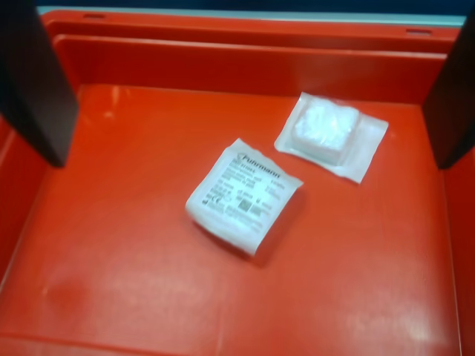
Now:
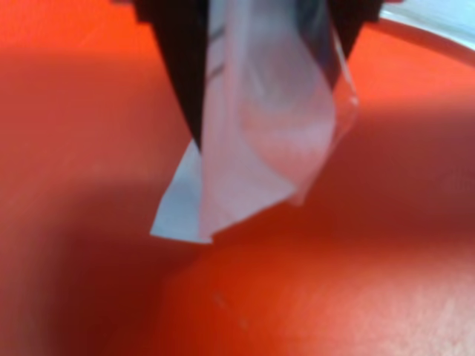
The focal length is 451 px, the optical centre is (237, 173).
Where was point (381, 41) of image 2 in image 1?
[300, 164]
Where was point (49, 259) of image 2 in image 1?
[212, 238]
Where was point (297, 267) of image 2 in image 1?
[281, 234]
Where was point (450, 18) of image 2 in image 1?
[320, 158]
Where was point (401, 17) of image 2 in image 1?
[306, 155]
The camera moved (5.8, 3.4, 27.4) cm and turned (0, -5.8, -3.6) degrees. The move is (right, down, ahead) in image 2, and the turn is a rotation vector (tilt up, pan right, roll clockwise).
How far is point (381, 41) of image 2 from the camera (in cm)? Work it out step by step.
Match in image 1: (300, 164)
Lens distortion: small
Corrected for the turn = (300, 164) rotated by (0, 5.8, 3.6) degrees = (348, 169)
Parallax in y = 169 - 41 = 128 px
Pixels from centre = 169 - 173 = -4 px
Depth = (focal length × move down - pixels from centre × move ahead) / parallax = (451 × 3.4 - (-4) × 27.4) / 128 = (1533.4 - (-109.6)) / 128 = 1643 / 128 = 12.8 cm
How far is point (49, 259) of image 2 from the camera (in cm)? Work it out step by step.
Match in image 1: (212, 238)
Lens distortion: small
Corrected for the turn = (212, 238) rotated by (0, 5.8, 3.6) degrees = (254, 238)
Parallax in x = 254 - 49 = 205 px
Pixels from centre = 254 - 237 = 17 px
Depth = (focal length × move right - pixels from centre × move ahead) / parallax = (451 × 5.8 - 17 × 27.4) / 205 = (2615.8 - 465.8) / 205 = 2150 / 205 = 10.5 cm
